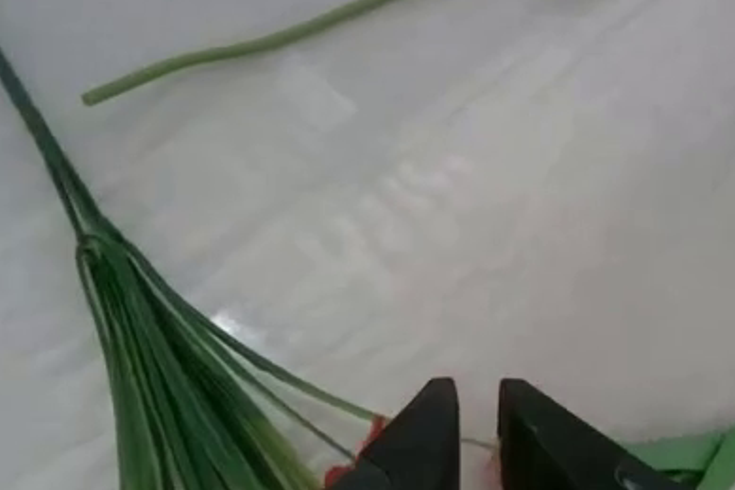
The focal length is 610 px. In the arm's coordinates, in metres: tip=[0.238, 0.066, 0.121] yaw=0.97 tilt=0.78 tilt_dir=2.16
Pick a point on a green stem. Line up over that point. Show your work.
Green stem: pixel (363, 4)
Going straight down, the gripper lands at: (332, 473)
Offset right in the picture ≈ 0.000 m
Offset up in the picture ≈ 0.203 m
Picture right, in the arm's axes = (cos(yaw), sin(yaw)) = (cos(0.97), sin(0.97)) = (0.565, 0.825)
Picture up, in the arm's axes = (-sin(yaw), cos(yaw)) = (-0.825, 0.565)
Move = offset right × picture right + offset up × picture up = 0.000 × (0.565, 0.825) + 0.203 × (-0.825, 0.565) = (-0.167, 0.115) m
Target = tip + move = (0.238, 0.066) + (-0.167, 0.115) = (0.071, 0.181) m
Distance to move = √((-0.167)² + 0.115²) = 0.203 m
Lined up to begin with (within 0.02 m)? 0.203 ≥ 0.02, so no
